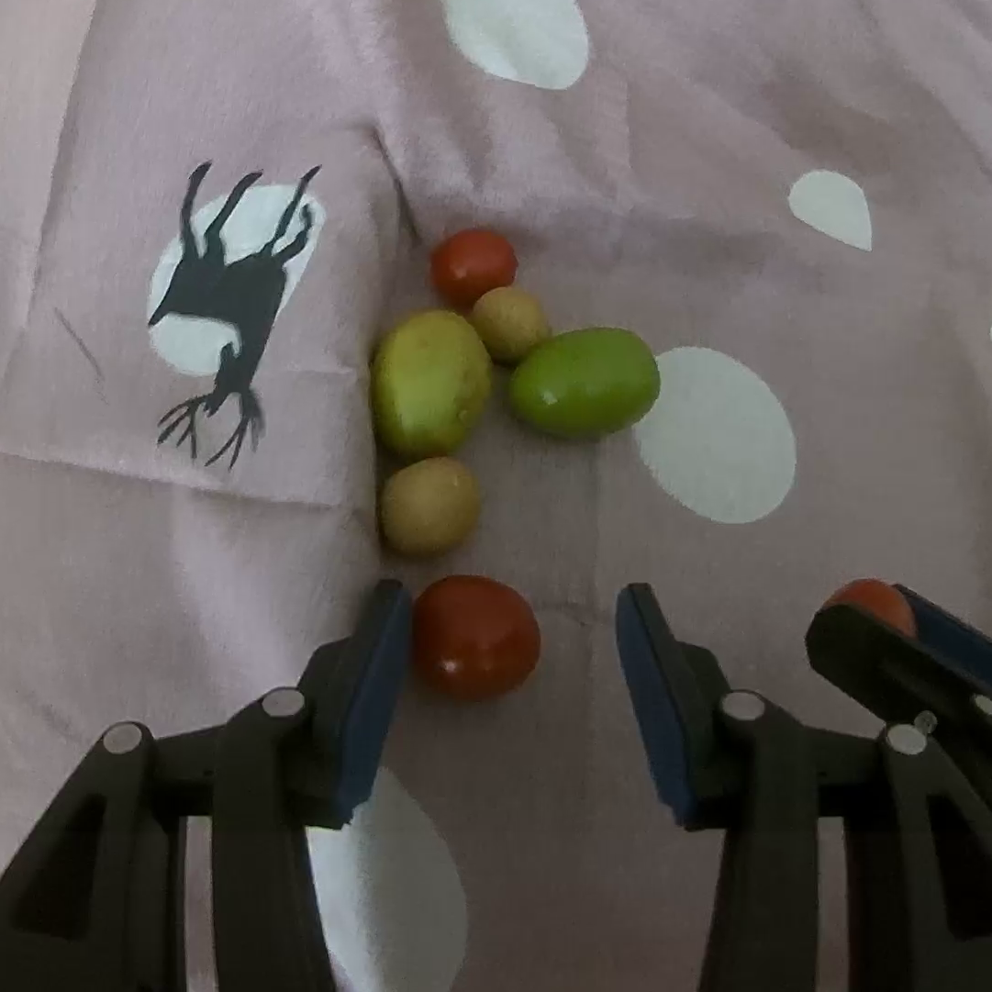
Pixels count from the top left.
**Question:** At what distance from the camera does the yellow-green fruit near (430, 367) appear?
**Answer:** About 140 millimetres.

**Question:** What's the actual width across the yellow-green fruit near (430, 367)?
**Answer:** About 31 millimetres.

